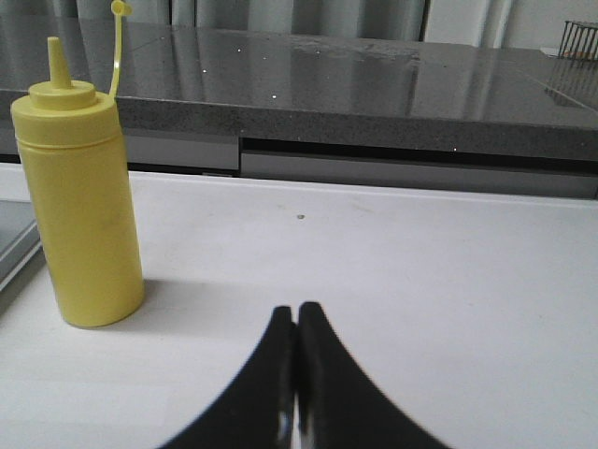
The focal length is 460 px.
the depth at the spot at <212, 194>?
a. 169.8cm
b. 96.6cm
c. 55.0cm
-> c
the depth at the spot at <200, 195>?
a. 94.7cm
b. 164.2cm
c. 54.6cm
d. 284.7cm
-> c
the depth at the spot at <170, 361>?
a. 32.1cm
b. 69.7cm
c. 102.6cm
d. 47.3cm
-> a
